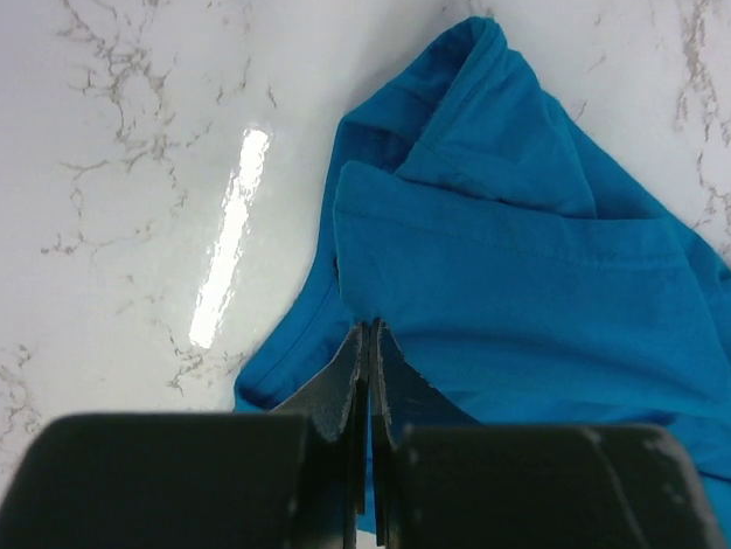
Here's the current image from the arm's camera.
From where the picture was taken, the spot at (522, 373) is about 231 millimetres away.
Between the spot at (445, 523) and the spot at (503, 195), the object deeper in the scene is the spot at (503, 195).
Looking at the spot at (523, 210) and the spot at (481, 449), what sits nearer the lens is the spot at (481, 449).
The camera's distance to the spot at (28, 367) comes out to 222 millimetres.
